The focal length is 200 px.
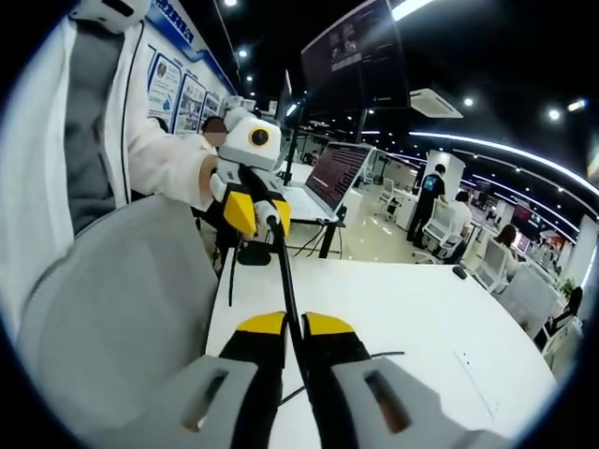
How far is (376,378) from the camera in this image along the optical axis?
0.049 meters

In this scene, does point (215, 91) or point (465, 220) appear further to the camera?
point (215, 91)

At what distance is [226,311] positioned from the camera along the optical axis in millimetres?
360

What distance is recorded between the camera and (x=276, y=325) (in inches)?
3.54

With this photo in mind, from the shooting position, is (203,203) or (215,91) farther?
(215,91)

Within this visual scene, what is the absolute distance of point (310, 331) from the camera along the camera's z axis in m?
0.088

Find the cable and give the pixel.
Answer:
[284, 270]

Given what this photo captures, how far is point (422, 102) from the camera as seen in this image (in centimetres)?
231.0

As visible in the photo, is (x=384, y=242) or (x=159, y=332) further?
(x=384, y=242)

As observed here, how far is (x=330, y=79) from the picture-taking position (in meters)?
0.563

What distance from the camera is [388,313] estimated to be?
1.477ft

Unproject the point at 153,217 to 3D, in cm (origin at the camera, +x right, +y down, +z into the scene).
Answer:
(-23.9, -1.4, 26.1)

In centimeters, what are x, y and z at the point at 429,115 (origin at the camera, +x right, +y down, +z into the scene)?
(245.3, -209.3, 270.9)

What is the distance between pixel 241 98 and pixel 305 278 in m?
4.420

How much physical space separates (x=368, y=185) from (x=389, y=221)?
60.58 inches

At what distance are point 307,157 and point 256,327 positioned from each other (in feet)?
16.157

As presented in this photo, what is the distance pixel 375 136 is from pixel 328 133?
1.633 m

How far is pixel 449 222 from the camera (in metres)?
2.122
